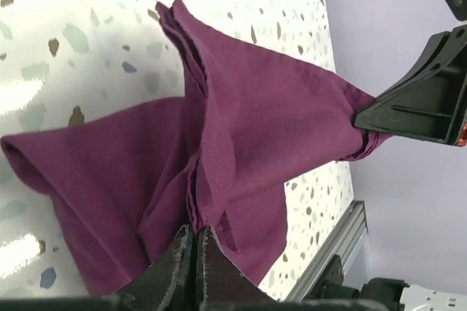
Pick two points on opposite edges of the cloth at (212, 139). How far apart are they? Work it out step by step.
Physical size: about 24.5 cm
Endpoints: (74, 258), (303, 62)
Size in the image = sqrt((303 - 74)^2 + (258 - 62)^2) = 301 px
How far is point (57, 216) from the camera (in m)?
0.244
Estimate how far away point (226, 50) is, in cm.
23.7
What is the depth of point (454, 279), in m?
0.744
